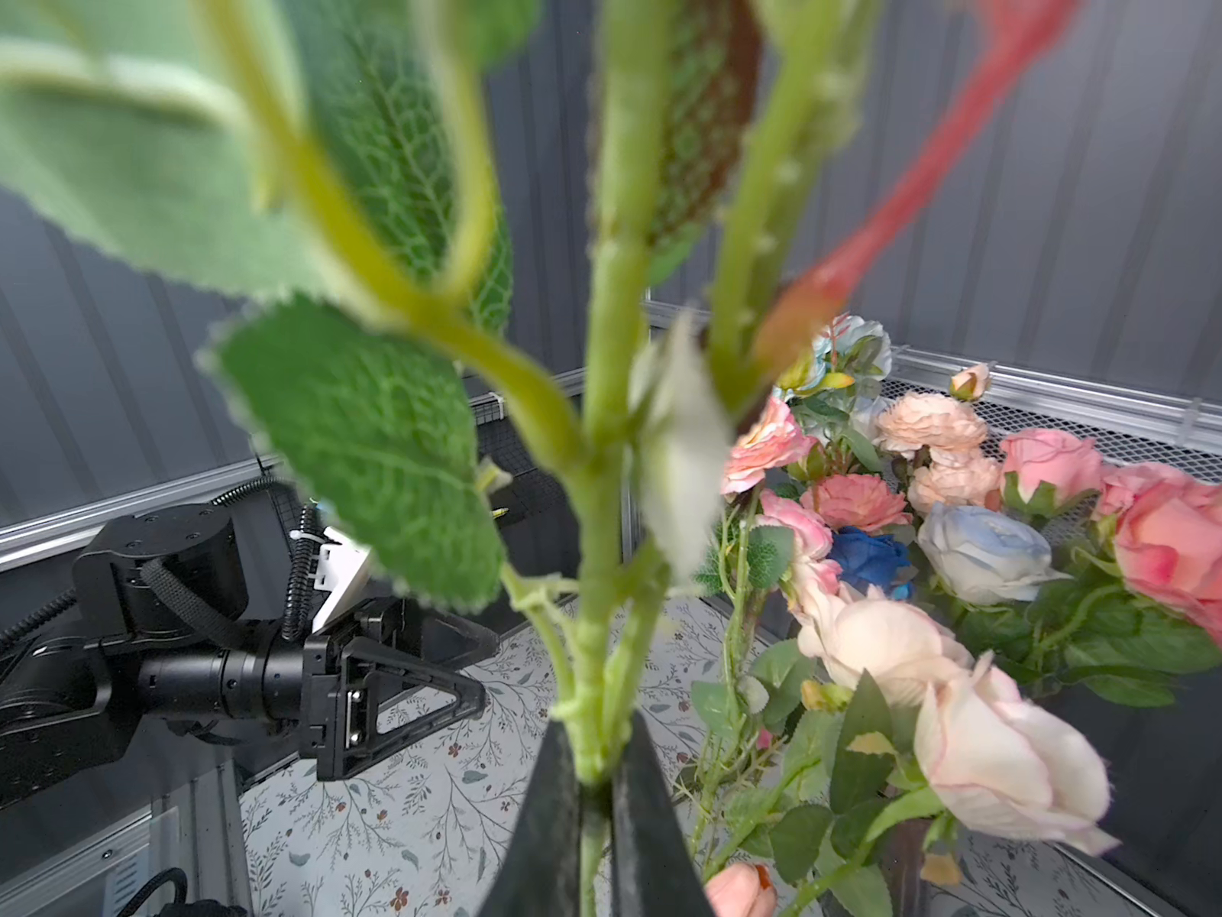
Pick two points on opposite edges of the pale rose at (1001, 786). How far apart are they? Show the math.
True size ~ 5.4 cm
Edges: (967, 826), (1060, 720)
Apparent size = sqrt((1060 - 967)**2 + (826 - 720)**2) = 141 px
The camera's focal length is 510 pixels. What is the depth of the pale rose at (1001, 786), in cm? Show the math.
Distance = focal length * true size / apparent size = 510 * 5.4 / 141 = 19.5 cm
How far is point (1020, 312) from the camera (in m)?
0.479
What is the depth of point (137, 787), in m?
0.648
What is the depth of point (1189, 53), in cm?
36.4
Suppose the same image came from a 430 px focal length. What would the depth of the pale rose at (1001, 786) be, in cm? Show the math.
Distance = focal length * true size / apparent size = 430 * 5.4 / 141 = 16.5 cm
